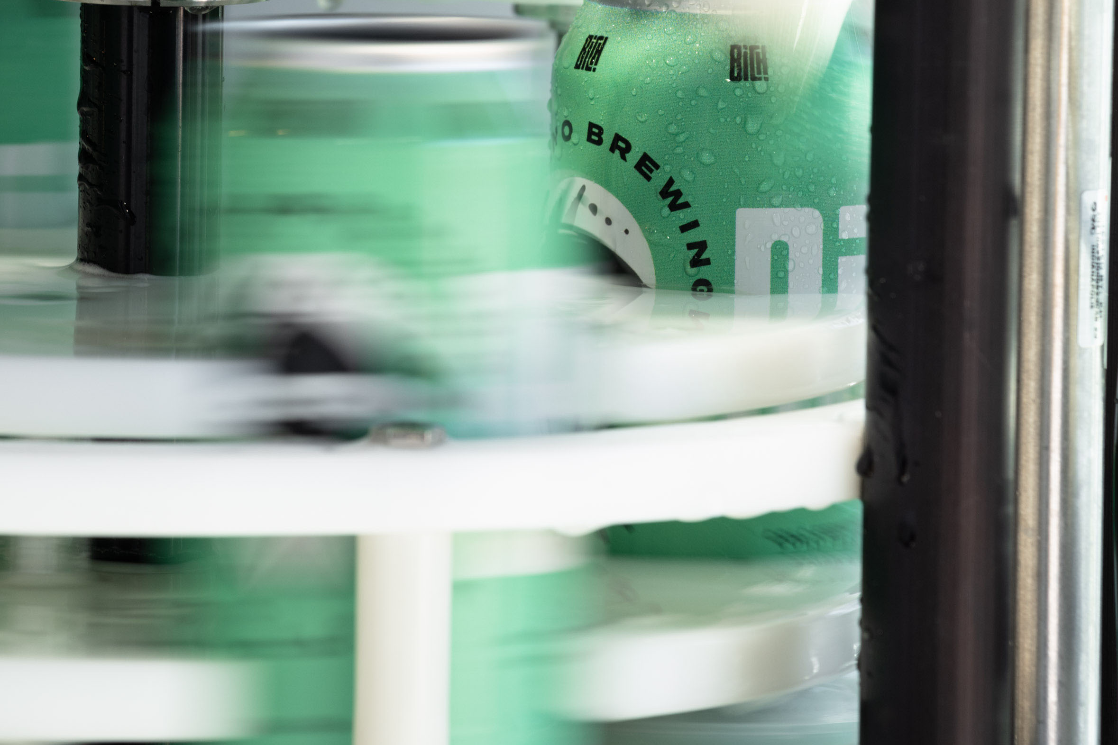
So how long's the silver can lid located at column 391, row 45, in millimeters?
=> 54 mm or so.
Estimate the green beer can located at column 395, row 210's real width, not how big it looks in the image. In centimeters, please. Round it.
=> Roughly 7 cm.
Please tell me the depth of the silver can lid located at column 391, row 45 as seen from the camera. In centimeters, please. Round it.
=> I'd say 60 cm.
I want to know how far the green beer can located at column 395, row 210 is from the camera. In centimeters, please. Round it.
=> About 60 cm from the camera.
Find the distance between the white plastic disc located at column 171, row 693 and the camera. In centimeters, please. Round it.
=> I'd say 60 cm.
